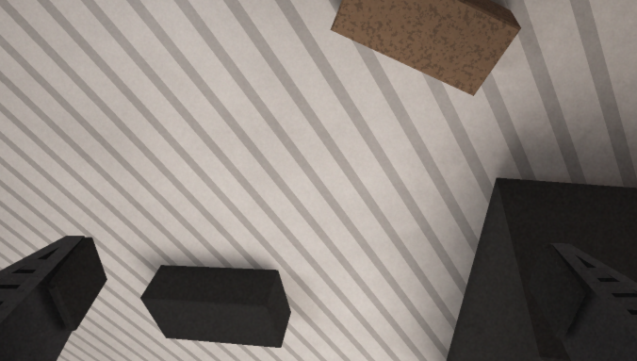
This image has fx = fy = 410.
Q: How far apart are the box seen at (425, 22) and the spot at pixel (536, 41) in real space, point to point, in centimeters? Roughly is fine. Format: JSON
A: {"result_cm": 5}
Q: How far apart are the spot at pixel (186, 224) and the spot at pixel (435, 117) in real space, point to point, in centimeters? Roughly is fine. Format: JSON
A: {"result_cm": 17}
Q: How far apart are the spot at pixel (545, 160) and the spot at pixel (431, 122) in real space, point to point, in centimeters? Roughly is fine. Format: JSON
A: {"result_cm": 6}
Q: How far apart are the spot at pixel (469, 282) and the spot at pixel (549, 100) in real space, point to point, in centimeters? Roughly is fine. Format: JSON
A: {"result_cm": 12}
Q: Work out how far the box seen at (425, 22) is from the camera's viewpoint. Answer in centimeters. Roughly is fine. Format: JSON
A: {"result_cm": 15}
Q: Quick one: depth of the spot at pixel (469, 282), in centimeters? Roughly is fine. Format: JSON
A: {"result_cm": 25}
